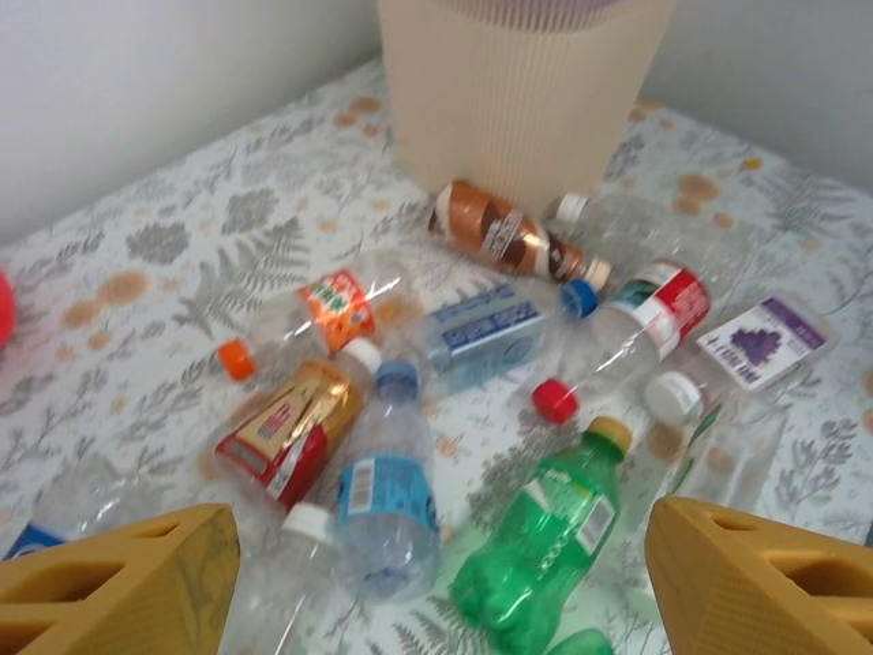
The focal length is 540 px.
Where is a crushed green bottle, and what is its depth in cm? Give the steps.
Position in the image: (510, 590)
Edge pixels: (509, 507), (595, 557)
Apparent size = √((595 - 509)² + (557 - 507)²) = 99 px
Physical size ≈ 5.6 cm
Depth = focal length · physical size / apparent size = 540 · 5.6 / 99 = 30.5 cm
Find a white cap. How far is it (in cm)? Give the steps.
Position in the image: (674, 399)
Edge pixels: (649, 409), (699, 388)
Apparent size = √((699 - 649)² + (409 - 388)²) = 54 px
Physical size ≈ 3.9 cm
Depth = focal length · physical size / apparent size = 540 · 3.9 / 54 = 39.0 cm
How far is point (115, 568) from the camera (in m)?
0.07
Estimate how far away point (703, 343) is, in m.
0.41
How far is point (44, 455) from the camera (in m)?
0.39
